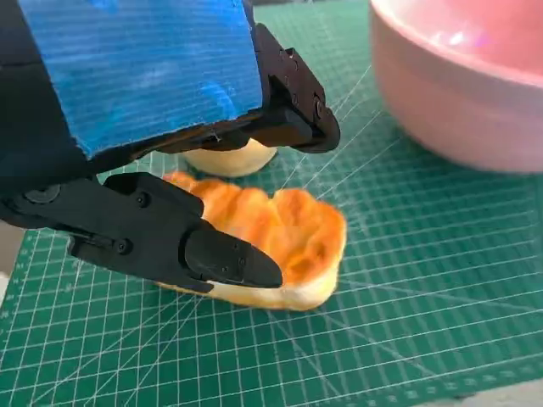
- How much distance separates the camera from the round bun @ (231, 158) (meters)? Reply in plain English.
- I'd estimate 0.221 m.
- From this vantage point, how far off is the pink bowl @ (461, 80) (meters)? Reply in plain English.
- It's about 0.156 m away.
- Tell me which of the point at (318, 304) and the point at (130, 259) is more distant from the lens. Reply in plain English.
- The farther one is the point at (318, 304).
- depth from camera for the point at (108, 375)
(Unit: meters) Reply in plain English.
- It's 0.157 m away.
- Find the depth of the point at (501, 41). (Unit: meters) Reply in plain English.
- Somewhere near 0.277 m.
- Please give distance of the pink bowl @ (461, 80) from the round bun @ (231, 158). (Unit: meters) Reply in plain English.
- roughly 0.136 m
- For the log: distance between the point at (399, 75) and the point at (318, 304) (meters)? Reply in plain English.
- About 0.137 m, straight-line.
